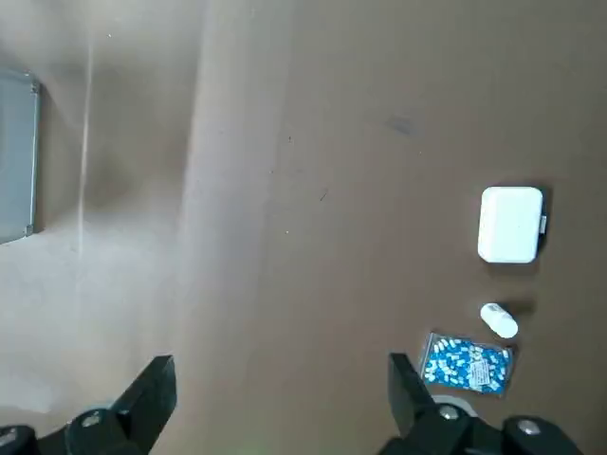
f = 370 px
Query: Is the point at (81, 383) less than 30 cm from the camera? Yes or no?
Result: no
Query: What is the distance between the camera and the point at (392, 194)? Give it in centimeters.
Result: 54.7 cm
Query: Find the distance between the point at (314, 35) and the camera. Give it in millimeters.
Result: 511 mm
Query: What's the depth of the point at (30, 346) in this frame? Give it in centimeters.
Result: 63.6 cm
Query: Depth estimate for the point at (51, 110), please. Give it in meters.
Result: 0.555 m
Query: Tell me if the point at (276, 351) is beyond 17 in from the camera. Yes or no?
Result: yes
